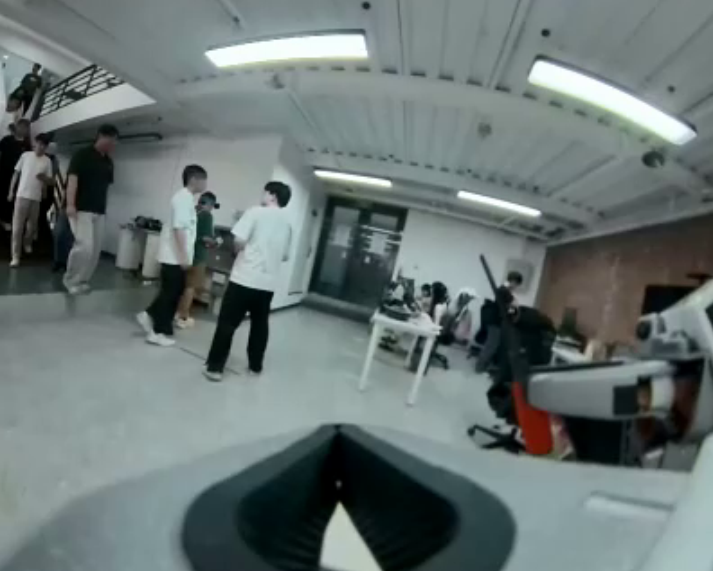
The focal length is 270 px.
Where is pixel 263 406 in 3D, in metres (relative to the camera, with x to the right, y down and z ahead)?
(-0.670, 0.892, 1.817)

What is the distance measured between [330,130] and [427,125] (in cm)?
127.5

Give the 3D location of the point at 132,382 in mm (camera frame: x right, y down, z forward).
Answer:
(-1568, 690, 1480)

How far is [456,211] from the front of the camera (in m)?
5.009

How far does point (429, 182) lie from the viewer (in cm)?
393.9

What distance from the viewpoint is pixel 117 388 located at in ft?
4.466

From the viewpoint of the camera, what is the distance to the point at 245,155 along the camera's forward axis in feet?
11.375

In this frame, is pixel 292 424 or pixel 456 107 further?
pixel 456 107

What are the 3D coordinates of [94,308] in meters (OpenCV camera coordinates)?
(-2.768, 0.236, 2.131)

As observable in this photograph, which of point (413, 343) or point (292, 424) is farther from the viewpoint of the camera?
point (413, 343)

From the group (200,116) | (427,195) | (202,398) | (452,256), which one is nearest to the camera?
(202,398)

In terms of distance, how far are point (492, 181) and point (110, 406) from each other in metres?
4.949

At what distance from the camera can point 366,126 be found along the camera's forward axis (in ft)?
10.127

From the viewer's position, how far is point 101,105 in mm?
2496

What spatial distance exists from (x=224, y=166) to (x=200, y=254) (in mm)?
1553

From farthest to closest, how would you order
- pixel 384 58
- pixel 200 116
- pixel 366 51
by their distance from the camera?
pixel 200 116 → pixel 384 58 → pixel 366 51

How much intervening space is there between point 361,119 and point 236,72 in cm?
146.5

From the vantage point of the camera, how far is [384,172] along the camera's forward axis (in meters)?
3.988

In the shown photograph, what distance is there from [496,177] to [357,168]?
6.733ft

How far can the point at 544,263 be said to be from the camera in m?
5.175

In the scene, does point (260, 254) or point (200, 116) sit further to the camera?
point (200, 116)

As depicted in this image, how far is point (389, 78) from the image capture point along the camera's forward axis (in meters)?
2.069

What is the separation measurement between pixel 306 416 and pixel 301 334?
1.945 m
